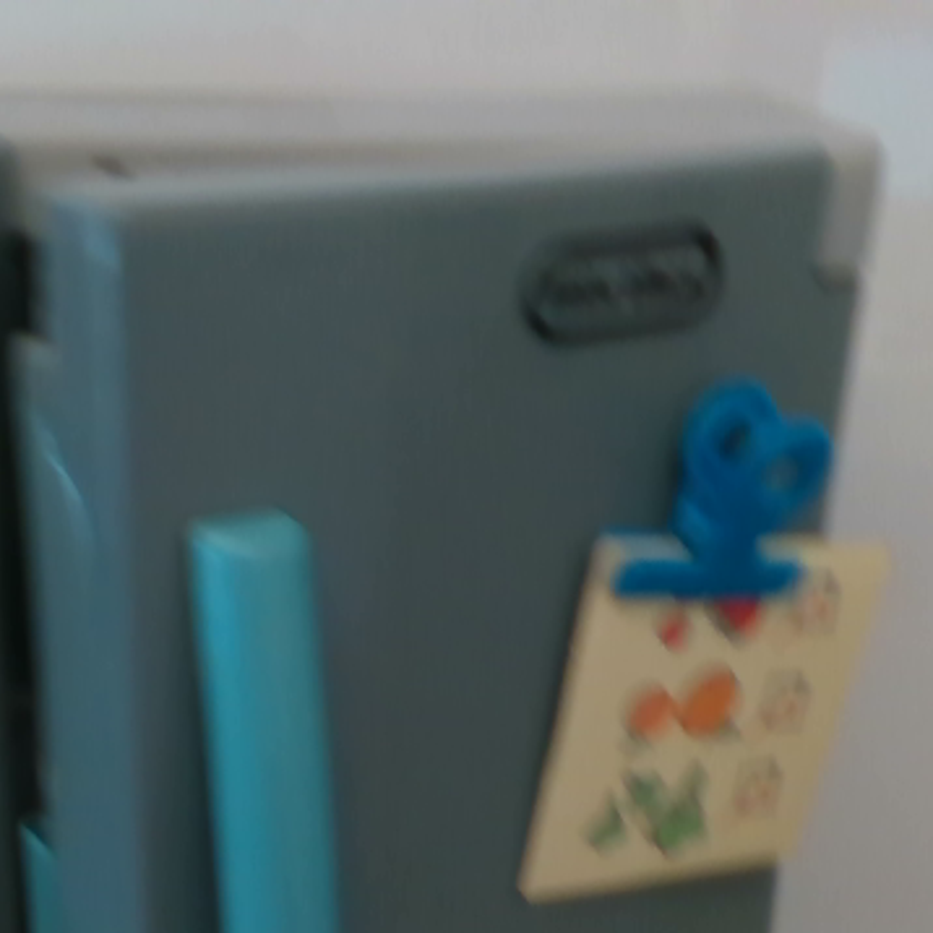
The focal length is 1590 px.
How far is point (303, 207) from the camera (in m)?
0.248
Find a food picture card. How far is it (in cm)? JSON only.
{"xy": [697, 717], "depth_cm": 32.8}
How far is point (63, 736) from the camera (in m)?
0.287
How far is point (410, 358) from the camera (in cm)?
26.8
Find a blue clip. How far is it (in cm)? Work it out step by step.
Pixel: (754, 462)
Endpoints: (697, 597), (782, 415)
Size in pixels = sqrt((782 - 697)**2 + (597 - 415)**2) = 201 px
True size ~ 3.8 cm
Depth = focal length * true size / size in pixels = 1590 * 3.8 / 201 = 30.1 cm
